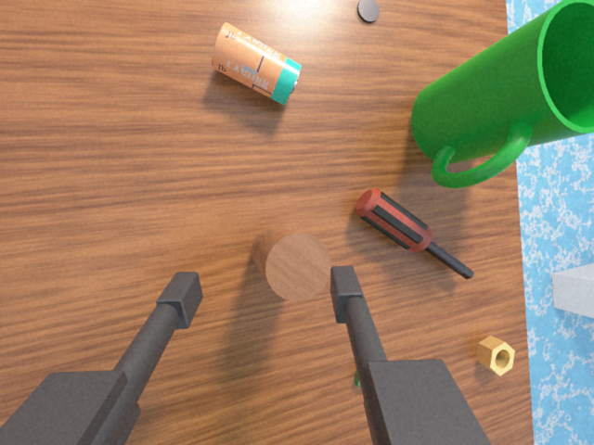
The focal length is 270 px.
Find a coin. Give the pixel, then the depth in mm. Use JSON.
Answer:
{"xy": [368, 10], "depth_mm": 201}

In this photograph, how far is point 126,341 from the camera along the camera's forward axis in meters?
0.166

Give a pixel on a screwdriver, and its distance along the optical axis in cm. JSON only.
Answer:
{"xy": [405, 228], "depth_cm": 18.9}

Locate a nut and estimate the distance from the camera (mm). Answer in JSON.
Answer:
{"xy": [490, 351], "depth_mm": 230}

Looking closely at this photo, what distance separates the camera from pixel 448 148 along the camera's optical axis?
0.195 meters

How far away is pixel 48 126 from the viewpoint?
0.500ft

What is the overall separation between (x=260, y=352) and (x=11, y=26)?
242 mm

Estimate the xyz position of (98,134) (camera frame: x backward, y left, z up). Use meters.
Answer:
(-0.159, 0.118, 0.052)

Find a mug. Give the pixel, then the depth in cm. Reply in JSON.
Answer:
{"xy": [510, 96], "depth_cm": 14.4}

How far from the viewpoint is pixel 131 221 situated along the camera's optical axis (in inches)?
6.49

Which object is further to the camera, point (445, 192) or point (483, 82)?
point (445, 192)

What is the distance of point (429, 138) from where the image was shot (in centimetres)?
20.5

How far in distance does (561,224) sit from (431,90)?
1543mm

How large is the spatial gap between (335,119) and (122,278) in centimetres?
17.9

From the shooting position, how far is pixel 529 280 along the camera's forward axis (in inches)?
47.31

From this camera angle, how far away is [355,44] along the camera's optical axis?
0.201 meters

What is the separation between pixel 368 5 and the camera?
20.1cm

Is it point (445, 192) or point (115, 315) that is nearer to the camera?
point (115, 315)

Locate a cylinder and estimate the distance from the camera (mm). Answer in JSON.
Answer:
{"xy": [291, 262], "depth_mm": 129}

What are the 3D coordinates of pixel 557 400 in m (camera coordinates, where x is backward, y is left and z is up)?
(-1.272, -1.239, -0.846)

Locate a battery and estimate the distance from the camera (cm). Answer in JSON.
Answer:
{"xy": [254, 64], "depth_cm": 15.8}

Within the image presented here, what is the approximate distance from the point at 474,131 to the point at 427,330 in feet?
0.524
